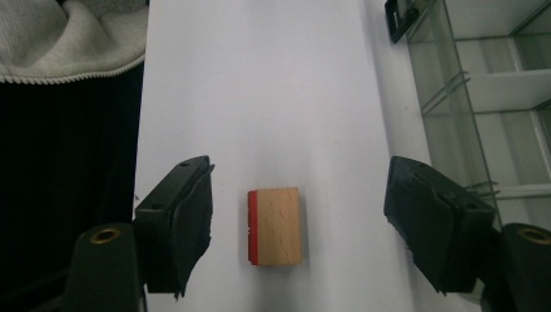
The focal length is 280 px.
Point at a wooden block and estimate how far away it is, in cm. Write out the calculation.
Pixel: (274, 206)
Opposite edges: (274, 189), (274, 264)
Apparent span = 264 - 189 = 75 px
Physical span ≈ 3.5 cm
Distance from the camera = focal length · physical span / apparent span = 280 · 3.5 / 75 = 13.1 cm
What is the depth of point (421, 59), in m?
0.154
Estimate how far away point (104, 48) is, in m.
0.238
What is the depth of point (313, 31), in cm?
17.8
